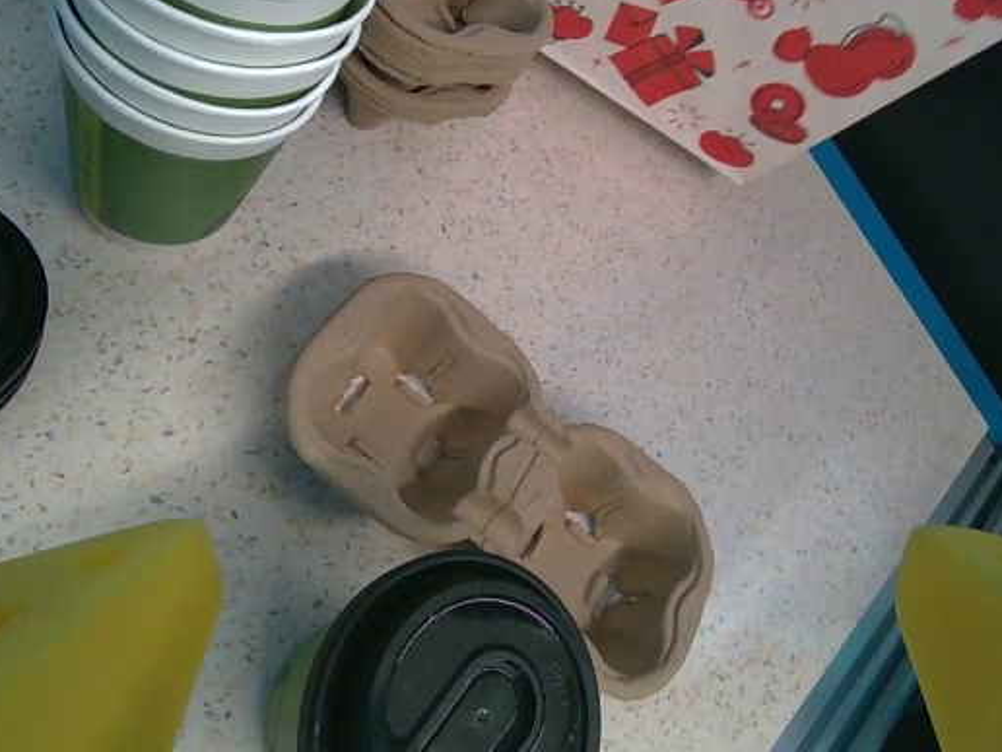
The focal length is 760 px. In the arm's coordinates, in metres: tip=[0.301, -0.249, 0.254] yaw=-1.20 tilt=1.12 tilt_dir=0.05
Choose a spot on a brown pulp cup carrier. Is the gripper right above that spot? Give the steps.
Brown pulp cup carrier: at (418, 412)
Spot straight below the gripper: (191, 680)
Error right in the picture ≈ 0.074 m
Error up in the picture ≈ 0.117 m
Picture right, in the arm's axes = (cos(yaw), sin(yaw)) = (cos(-1.20), sin(-1.20)) = (0.362, -0.932)
Picture up, in the arm's axes = (-sin(yaw), cos(yaw)) = (0.932, 0.362)
Move = error right * picture right + error up * picture up = 0.074 * (0.362, -0.932) + 0.117 * (0.932, 0.362) = (0.136, -0.027) m
Goal = tip + move = (0.301, -0.249) + (0.136, -0.027) = (0.437, -0.276) m
Distance to move = sqrt(0.136^2 + (-0.027)^2) = 0.139 m
Lined up (within 0.02 m)? 0.139 >= 0.02, so no
